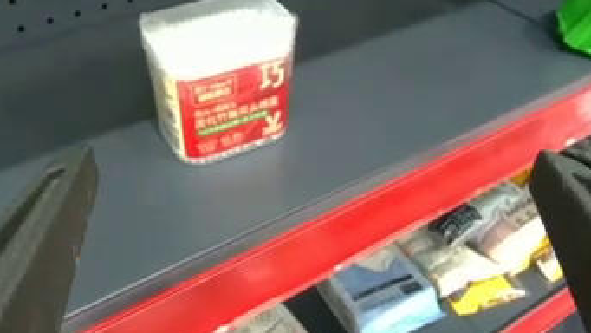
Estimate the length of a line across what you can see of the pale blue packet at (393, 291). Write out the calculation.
True size ≈ 12.7 cm
Endpoints: (339, 319), (423, 277)
Apparent size = √((423 − 339)² + (319 − 277)²) = 94 px
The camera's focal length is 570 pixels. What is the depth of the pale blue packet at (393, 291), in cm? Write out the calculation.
Distance = focal length × true size ÷ apparent size = 570 × 12.7 ÷ 94 = 77.0 cm
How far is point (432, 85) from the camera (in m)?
0.45
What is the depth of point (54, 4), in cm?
52.2
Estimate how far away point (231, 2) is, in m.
0.37
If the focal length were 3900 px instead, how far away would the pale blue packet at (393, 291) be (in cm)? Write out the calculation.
Distance = focal length × true size ÷ apparent size = 3900 × 12.7 ÷ 94 = 526.9 cm
